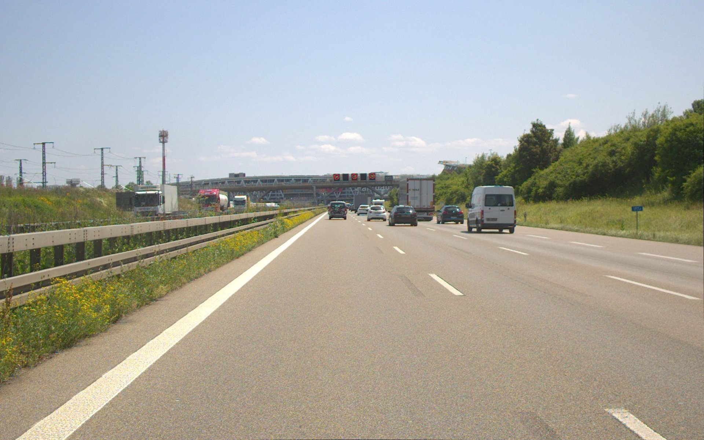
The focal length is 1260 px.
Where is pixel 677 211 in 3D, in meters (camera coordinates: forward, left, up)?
(76.17, -19.90, 0.26)

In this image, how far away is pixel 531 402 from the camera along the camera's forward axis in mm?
9800

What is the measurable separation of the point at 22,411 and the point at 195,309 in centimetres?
866

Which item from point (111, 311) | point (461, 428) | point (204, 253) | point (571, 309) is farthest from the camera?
point (204, 253)

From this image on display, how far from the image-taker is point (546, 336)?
48.0 feet

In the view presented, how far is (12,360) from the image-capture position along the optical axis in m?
10.0

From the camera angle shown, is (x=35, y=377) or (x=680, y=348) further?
(x=680, y=348)

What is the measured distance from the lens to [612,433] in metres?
8.47

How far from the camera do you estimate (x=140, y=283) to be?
18.7 meters

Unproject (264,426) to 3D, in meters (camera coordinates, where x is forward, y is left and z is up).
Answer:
(8.71, 0.59, -1.45)

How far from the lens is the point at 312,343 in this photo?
13744 mm

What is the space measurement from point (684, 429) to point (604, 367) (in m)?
3.31

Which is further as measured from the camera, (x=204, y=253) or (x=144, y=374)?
(x=204, y=253)

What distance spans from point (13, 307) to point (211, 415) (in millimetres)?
2758

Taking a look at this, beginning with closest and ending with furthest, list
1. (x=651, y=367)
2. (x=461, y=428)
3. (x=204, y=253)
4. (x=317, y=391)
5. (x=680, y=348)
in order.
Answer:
(x=461, y=428) → (x=317, y=391) → (x=651, y=367) → (x=680, y=348) → (x=204, y=253)

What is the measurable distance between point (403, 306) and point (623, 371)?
23.6 feet

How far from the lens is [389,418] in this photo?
9.02m

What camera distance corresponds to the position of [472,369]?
459 inches

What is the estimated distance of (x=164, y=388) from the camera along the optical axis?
10406 mm

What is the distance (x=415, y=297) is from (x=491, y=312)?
264 cm

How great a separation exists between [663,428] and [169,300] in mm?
11740

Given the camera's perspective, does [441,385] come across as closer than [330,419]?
No

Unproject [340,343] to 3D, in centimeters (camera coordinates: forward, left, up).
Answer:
(1389, 11, -140)
